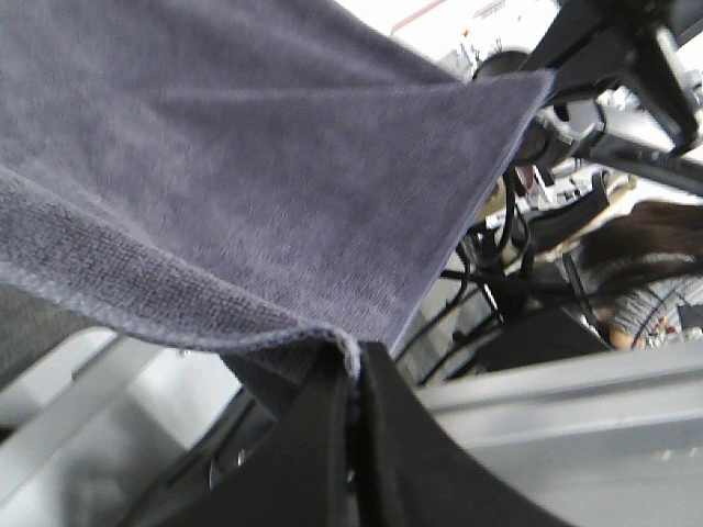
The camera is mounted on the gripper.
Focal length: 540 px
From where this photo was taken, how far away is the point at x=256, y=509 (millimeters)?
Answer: 61
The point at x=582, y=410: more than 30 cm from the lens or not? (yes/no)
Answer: no
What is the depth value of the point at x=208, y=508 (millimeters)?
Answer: 61
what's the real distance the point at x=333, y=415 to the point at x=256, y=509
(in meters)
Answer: 0.026
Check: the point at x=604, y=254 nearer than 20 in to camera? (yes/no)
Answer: no
